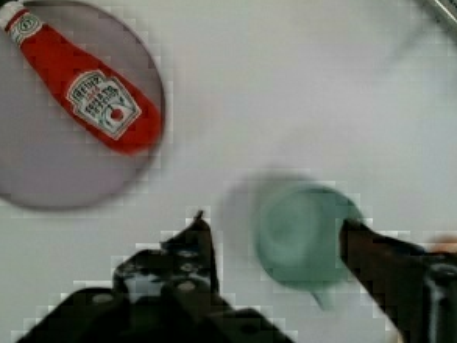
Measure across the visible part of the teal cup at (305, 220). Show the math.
True size: about 11.7 cm
Edges: (288, 285), (315, 183)
Apparent size = sqrt((315 - 288)^2 + (285 - 183)^2) = 106 px
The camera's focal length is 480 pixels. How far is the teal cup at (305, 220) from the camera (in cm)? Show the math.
Depth = focal length * true size / apparent size = 480 * 11.7 / 106 = 53.0 cm
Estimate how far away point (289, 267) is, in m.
0.535
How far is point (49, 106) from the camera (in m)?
0.509
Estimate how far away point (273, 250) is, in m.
0.537
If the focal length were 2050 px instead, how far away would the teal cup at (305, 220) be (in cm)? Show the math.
Depth = focal length * true size / apparent size = 2050 * 11.7 / 106 = 226.3 cm
